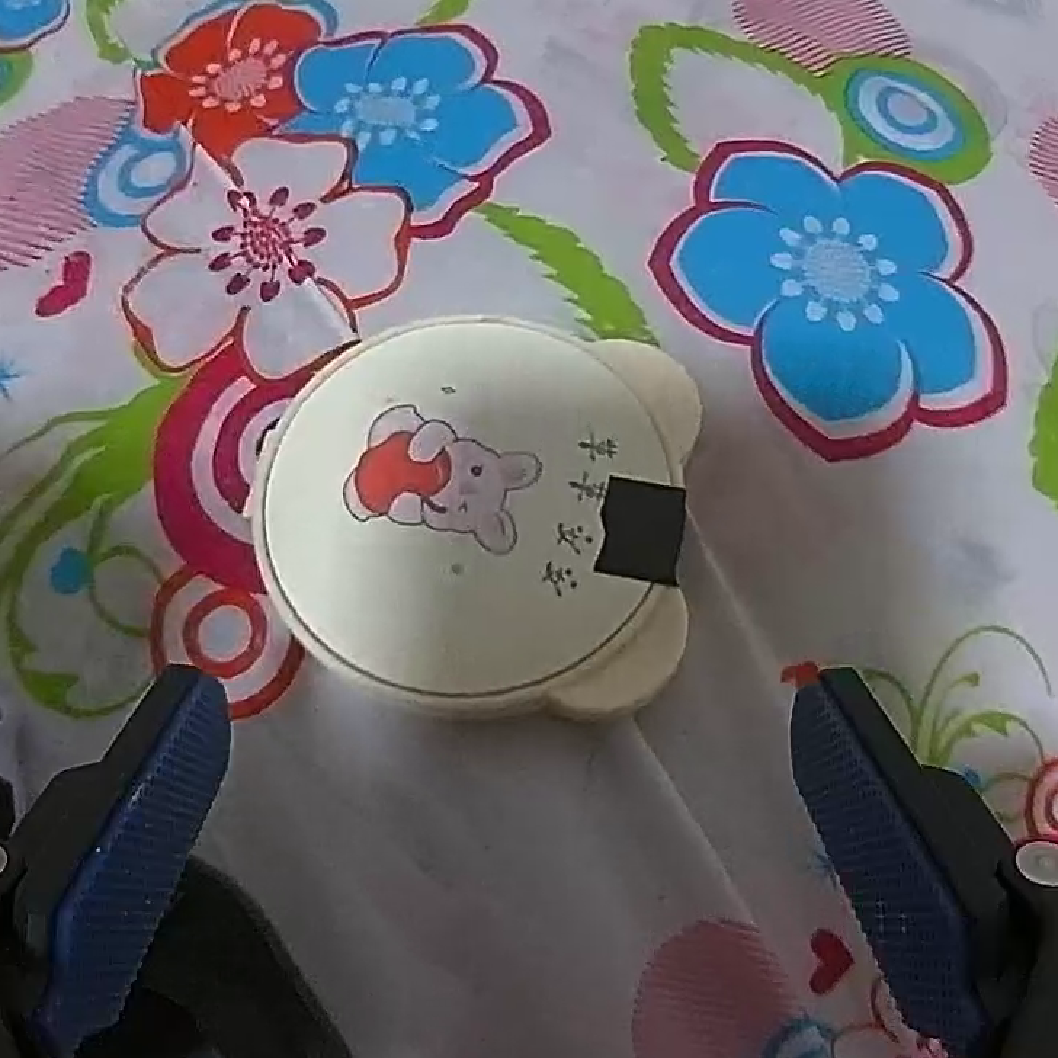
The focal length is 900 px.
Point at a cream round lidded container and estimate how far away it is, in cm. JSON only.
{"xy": [471, 535], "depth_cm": 14.5}
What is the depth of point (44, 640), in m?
0.148
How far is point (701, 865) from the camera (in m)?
0.128
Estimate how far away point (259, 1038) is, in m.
0.109
